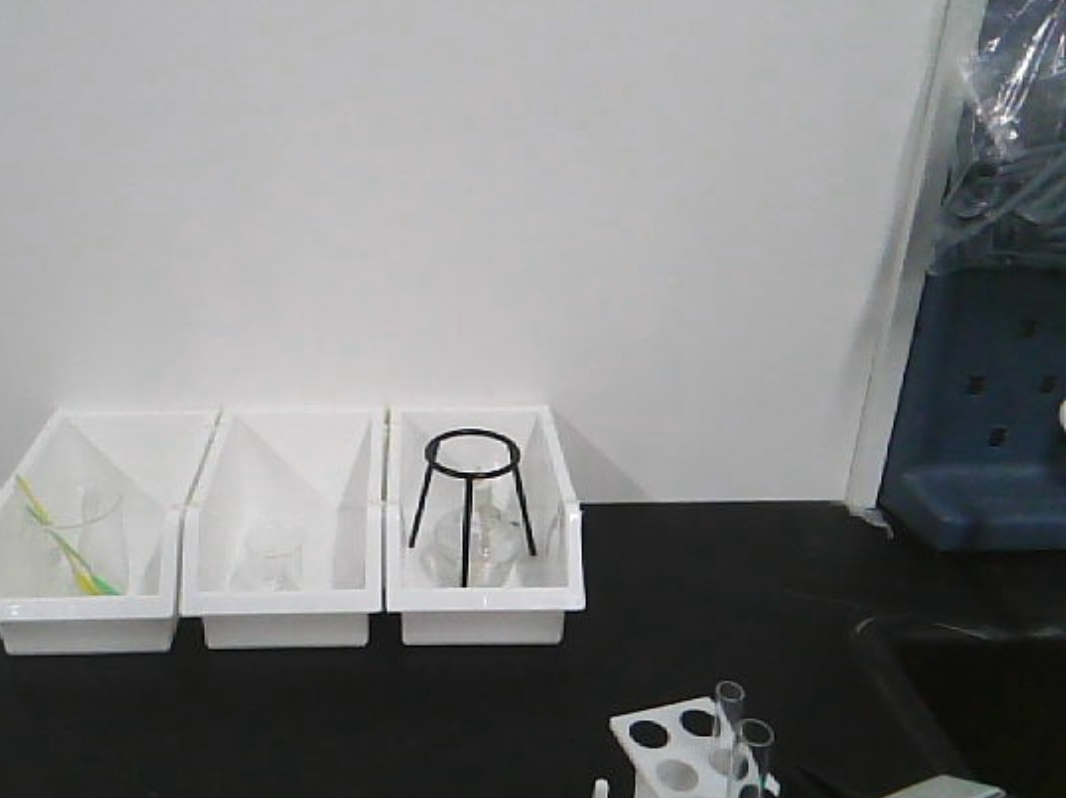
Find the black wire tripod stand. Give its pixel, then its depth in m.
(469, 455), 0.945 m
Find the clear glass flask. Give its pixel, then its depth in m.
(497, 544), 0.863 m
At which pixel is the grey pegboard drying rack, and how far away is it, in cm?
(975, 461), 94.6 cm
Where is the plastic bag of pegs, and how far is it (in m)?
(1005, 205), 0.778 m
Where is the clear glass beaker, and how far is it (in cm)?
(272, 546), 90.3 cm
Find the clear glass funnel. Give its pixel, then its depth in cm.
(96, 548), 91.4 cm
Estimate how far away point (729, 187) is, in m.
0.86
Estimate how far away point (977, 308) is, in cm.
88.4
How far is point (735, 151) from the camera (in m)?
0.85
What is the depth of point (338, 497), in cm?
96.3
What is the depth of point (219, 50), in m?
0.81
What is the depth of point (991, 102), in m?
0.77
